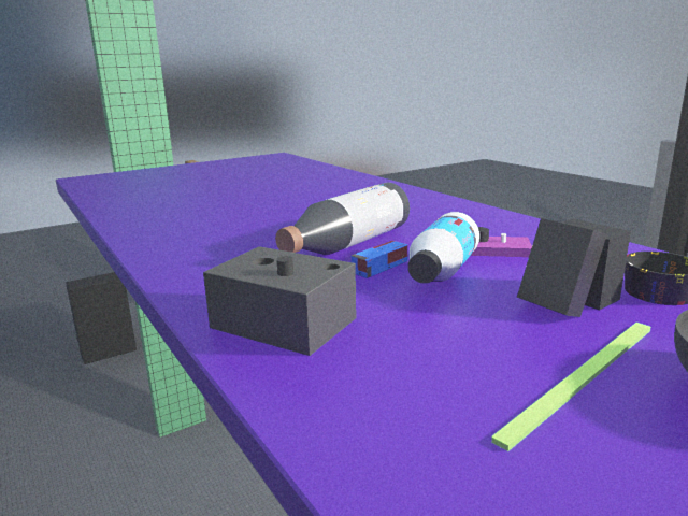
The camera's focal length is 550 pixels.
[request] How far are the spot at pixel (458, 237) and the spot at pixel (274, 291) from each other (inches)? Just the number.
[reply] 8.6
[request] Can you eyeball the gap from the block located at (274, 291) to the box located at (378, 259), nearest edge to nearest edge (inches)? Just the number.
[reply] 3.4
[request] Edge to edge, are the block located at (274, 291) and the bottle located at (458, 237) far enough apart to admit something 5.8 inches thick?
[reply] no
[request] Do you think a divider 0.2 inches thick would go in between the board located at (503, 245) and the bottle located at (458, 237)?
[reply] yes
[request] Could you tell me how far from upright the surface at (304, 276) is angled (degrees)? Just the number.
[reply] 90
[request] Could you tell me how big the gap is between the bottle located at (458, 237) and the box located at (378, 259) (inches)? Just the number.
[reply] 0.7
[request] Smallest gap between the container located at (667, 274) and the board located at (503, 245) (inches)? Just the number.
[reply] 4.1
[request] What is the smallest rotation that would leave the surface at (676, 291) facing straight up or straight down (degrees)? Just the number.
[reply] 82
